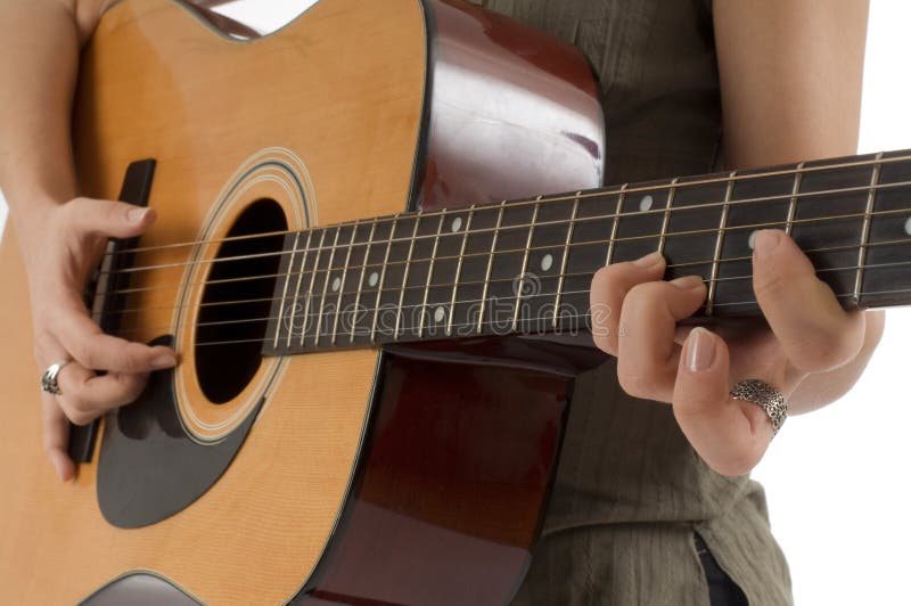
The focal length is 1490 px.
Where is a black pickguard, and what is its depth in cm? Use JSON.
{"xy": [157, 457], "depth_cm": 68.1}
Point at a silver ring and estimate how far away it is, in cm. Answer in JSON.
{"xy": [763, 400], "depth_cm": 49.8}
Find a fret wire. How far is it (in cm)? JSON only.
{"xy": [866, 230], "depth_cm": 44.4}
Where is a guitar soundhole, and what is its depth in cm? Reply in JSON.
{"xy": [239, 302], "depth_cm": 67.1}
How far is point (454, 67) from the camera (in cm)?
61.3
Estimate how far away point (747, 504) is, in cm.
66.9
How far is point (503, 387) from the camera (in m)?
0.588
